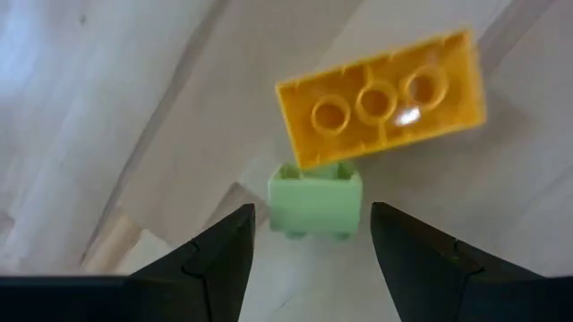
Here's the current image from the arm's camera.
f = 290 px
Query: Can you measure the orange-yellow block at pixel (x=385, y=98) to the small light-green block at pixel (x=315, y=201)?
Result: 43 mm
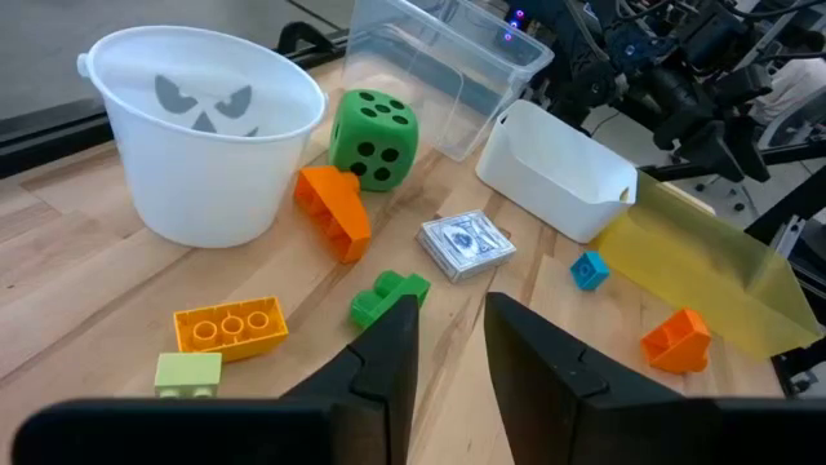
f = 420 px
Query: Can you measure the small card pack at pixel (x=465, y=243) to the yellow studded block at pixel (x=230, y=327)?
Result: 233 mm
